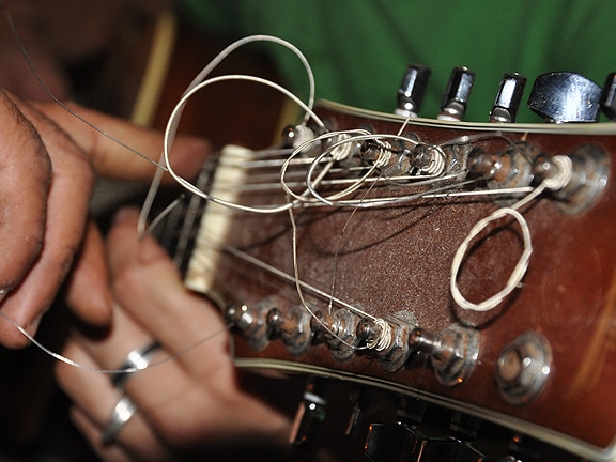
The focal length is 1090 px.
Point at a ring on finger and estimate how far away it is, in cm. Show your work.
Location: (134, 363)
Endpoints: (112, 383), (157, 341)
Span in the image = √((157 - 112)² + (383 - 341)²) = 62 px
Real span ≈ 2.3 cm
Distance from the camera = focal length · real span / span in the image = 1090 · 2.3 / 62 = 40.4 cm
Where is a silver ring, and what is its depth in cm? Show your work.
Location: (118, 419)
Endpoints: (104, 444), (131, 398)
Span in the image = √((131 - 104)² + (444 - 398)²) = 53 px
Real span ≈ 2.1 cm
Distance from the camera = focal length · real span / span in the image = 1090 · 2.1 / 53 = 43.2 cm
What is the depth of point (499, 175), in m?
0.268
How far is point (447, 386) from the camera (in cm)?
27.6
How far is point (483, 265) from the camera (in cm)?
27.6
